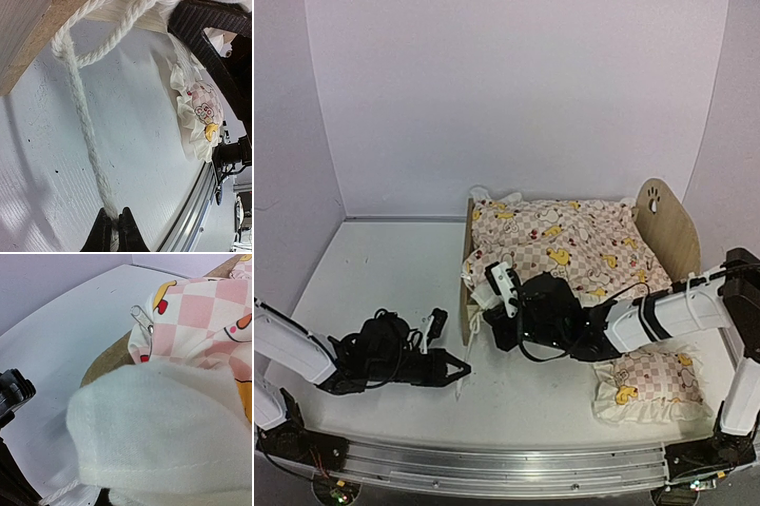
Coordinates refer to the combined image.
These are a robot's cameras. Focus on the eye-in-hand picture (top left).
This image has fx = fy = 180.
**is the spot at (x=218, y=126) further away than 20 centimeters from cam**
yes

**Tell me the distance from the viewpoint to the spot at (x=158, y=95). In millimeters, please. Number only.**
291

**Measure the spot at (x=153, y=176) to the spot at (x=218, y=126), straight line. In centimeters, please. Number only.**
21.0

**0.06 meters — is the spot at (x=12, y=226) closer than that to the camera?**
no

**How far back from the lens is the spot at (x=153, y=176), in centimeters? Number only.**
23.1

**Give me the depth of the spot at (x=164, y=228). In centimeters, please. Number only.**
22.6

